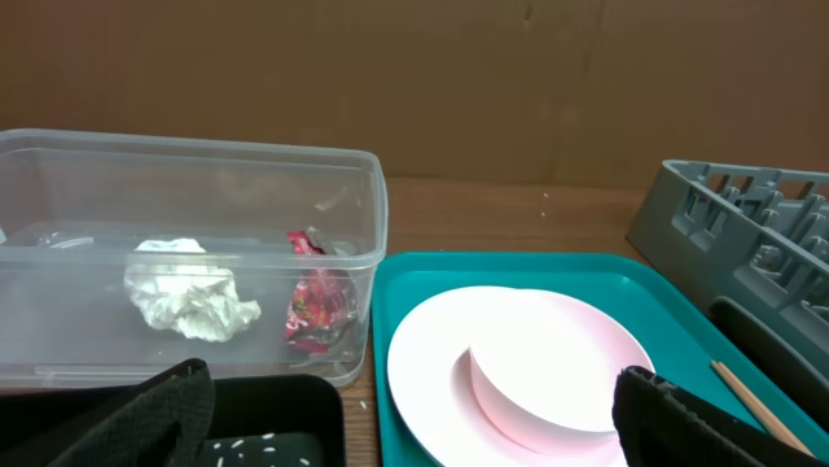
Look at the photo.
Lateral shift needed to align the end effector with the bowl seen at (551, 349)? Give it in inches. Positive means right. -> 4.1
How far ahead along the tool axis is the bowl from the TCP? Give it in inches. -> 7.0
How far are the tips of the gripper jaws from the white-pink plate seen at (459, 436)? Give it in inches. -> 7.3
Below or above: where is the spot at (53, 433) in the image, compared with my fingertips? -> below
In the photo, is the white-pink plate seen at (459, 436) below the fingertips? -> yes
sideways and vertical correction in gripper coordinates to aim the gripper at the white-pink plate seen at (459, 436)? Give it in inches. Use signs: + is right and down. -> [1.1, 5.9]
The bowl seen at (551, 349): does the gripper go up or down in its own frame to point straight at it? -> down
